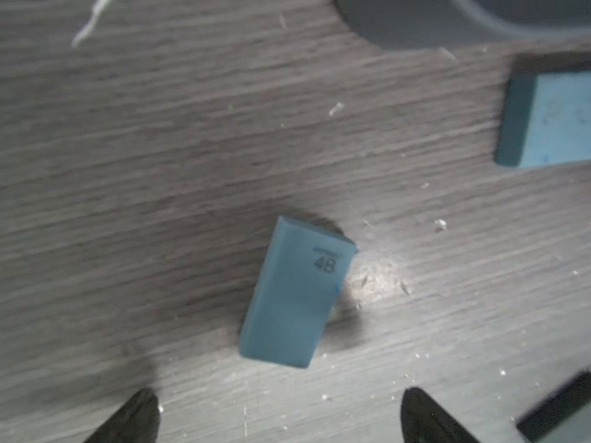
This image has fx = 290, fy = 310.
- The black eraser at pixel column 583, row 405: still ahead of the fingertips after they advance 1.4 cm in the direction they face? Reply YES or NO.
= YES
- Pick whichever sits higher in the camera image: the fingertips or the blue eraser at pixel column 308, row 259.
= the blue eraser at pixel column 308, row 259
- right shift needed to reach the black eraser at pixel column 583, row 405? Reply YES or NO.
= YES
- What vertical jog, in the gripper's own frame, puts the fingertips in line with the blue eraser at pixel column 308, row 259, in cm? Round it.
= up 5
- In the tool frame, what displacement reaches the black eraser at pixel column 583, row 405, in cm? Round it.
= right 15, down 4, forward 3
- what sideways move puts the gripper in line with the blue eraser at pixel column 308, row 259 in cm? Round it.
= right 1
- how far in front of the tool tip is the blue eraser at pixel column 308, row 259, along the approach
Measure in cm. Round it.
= 1
